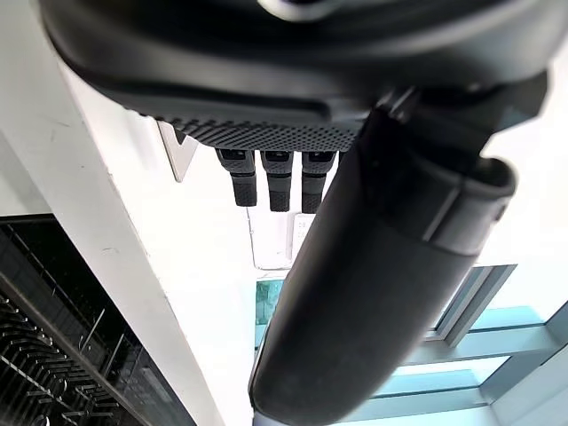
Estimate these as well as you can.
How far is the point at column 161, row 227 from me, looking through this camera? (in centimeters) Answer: 19.2
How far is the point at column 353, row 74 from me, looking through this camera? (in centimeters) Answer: 4.5
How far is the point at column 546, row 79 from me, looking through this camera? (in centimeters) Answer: 4.6
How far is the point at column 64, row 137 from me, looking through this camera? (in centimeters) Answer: 12.8
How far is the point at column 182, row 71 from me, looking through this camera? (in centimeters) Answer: 4.6
